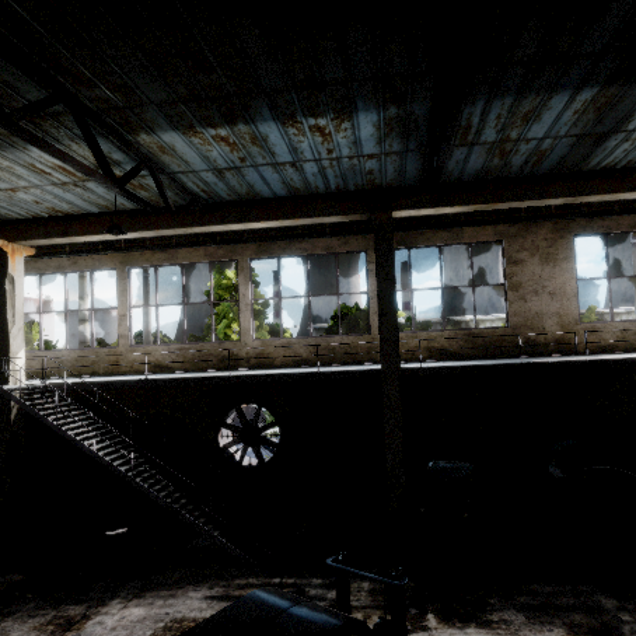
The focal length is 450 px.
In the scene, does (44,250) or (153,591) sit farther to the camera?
(44,250)

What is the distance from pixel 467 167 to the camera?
1253cm

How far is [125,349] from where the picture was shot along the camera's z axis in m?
14.9

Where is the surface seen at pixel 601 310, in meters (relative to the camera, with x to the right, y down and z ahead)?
(36.29, -1.00, 55.34)

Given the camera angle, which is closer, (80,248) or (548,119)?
(548,119)

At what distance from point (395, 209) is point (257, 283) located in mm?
22851

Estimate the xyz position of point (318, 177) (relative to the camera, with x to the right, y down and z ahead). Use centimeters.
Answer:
(5, -403, 1296)

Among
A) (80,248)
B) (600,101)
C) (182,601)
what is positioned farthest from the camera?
(80,248)

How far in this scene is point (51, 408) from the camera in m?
15.2

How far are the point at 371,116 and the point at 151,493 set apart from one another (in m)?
9.41

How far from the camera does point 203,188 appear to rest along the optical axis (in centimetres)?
1357

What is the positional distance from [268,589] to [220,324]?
28.9 meters

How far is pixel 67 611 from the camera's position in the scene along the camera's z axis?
8.38 m

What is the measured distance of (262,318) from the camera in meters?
32.1

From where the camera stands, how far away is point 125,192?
10.3 meters

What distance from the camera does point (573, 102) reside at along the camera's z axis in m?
9.42

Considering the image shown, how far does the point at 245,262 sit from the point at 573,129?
31.7 ft

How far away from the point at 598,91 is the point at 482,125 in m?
2.34

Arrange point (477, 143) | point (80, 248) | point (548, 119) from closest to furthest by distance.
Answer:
1. point (548, 119)
2. point (477, 143)
3. point (80, 248)

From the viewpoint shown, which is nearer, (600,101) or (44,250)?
(600,101)

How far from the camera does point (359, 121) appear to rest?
32.8ft

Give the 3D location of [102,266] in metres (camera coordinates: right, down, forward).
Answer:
(-7.03, -1.67, 15.20)

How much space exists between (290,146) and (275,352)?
239 inches
